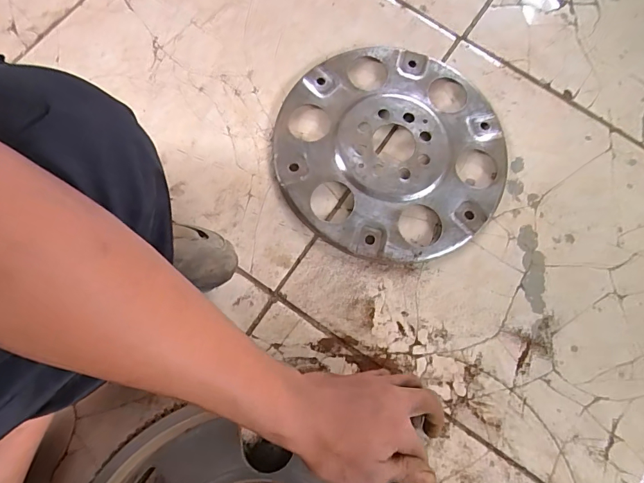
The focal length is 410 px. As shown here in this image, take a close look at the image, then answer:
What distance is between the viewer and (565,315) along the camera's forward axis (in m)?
0.434

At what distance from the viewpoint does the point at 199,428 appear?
366mm

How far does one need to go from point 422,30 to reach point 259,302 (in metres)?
0.388

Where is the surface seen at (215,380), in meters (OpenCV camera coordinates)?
(-0.064, 0.083, 0.246)

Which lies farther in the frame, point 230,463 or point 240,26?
point 240,26

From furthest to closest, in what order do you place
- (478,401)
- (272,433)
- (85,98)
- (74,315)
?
(478,401) > (272,433) > (85,98) > (74,315)

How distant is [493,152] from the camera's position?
472mm

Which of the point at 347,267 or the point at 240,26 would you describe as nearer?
the point at 347,267

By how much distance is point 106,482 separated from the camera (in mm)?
333

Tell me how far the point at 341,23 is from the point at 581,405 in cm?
51.5

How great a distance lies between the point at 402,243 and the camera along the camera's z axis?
0.440m

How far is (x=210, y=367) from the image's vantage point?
24.3 cm

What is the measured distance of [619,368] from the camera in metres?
0.419

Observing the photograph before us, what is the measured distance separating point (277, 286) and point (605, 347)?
0.346m

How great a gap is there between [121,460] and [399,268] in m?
0.308

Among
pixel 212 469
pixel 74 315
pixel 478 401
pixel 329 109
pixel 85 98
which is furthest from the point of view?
pixel 329 109

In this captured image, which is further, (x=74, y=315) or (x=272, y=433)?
(x=272, y=433)

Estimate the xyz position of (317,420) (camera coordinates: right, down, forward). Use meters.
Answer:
(-0.003, 0.128, 0.293)

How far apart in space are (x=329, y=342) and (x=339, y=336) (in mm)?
12

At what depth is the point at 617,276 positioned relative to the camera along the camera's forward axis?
17.56 inches

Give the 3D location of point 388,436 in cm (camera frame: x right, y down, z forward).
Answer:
(5.1, 15.0, 31.7)

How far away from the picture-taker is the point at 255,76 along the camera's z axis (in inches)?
19.48
